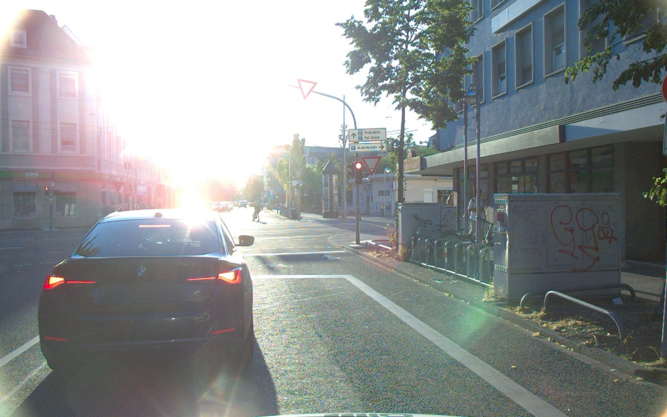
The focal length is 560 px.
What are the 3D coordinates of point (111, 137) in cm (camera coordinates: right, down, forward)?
(-1854, -529, 4574)

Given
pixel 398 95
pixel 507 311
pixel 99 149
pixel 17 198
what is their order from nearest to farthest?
pixel 507 311 → pixel 398 95 → pixel 17 198 → pixel 99 149

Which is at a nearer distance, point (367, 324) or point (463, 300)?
point (367, 324)

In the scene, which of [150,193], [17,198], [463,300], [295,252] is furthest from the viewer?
[150,193]

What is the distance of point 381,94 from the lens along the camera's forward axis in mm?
15921

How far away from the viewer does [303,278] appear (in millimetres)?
11832

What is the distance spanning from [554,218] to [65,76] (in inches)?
1546

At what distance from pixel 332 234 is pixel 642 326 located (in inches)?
869

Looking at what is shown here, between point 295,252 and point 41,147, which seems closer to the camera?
point 295,252

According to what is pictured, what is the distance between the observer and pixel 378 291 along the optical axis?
33.2 ft

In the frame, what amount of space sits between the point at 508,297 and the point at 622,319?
106 inches

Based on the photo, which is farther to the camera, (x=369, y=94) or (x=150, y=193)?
(x=150, y=193)

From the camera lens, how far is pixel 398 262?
14481 millimetres

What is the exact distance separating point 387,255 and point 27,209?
1238 inches

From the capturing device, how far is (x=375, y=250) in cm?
1864

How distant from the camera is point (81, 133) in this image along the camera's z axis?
40104 mm

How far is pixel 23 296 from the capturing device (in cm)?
989

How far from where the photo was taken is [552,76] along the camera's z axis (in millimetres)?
16617

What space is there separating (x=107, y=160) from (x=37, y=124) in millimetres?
6227

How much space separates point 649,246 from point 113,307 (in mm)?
12982

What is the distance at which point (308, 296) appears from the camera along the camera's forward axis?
961 cm

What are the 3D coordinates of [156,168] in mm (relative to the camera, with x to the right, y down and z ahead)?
(-21951, -4220, 67302)

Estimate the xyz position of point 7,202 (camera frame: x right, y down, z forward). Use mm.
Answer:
(-22176, -162, 37569)
